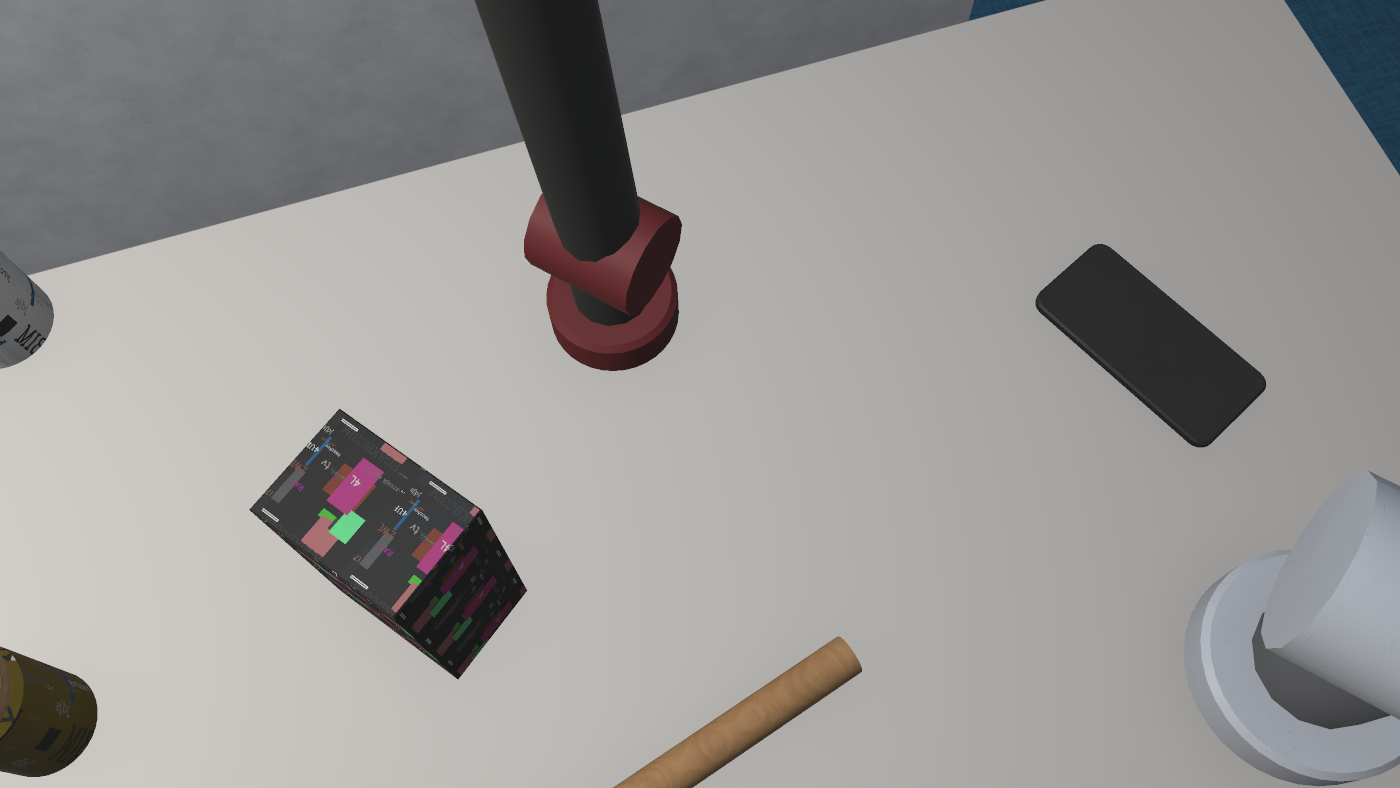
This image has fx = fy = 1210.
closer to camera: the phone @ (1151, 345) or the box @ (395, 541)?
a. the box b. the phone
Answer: a.
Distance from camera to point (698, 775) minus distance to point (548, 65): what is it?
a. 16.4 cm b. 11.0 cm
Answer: a.
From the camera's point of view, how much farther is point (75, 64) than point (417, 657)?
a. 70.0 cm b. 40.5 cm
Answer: b.
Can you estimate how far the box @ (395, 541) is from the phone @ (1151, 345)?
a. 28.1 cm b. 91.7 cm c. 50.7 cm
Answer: c.
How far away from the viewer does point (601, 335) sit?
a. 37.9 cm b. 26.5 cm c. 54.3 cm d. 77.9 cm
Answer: d.
